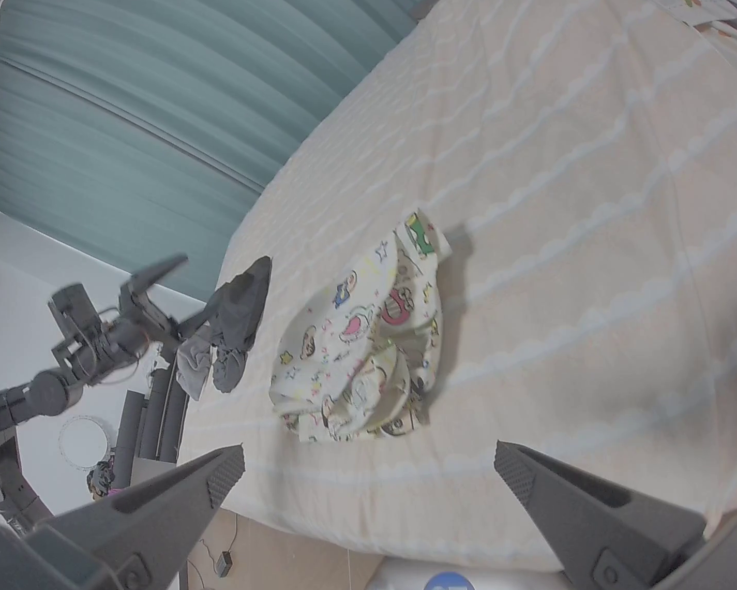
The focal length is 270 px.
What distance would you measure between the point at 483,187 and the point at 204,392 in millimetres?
1039

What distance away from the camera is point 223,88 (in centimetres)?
117.4

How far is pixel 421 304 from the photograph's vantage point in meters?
0.268

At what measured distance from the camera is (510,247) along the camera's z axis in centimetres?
24.6

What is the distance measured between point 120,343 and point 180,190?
1851 millimetres

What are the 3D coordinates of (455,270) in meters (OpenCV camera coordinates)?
(0.095, -0.027, 0.285)

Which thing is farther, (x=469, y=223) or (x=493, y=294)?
(x=469, y=223)

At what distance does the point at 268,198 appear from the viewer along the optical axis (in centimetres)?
122.4

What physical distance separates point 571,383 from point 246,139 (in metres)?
1.882

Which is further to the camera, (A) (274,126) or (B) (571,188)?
(A) (274,126)

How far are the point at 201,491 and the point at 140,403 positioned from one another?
2.752m

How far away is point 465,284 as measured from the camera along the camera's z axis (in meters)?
0.270

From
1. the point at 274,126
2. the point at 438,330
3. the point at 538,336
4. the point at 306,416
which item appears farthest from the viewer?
the point at 274,126

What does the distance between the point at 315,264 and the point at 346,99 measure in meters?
0.905

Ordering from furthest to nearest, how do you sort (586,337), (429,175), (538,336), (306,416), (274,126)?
(274,126) > (429,175) > (306,416) > (538,336) > (586,337)

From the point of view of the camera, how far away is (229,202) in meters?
1.791

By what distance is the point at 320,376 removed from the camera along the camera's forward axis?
32.8 centimetres

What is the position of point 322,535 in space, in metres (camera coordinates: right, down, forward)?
(-0.061, 0.320, 0.274)

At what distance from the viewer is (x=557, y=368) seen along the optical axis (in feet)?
0.573

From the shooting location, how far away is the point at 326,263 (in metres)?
0.501

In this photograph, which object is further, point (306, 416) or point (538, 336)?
point (306, 416)

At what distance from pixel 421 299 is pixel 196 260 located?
2541 mm

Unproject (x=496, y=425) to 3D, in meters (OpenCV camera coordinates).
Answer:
(0.105, 0.104, 0.190)
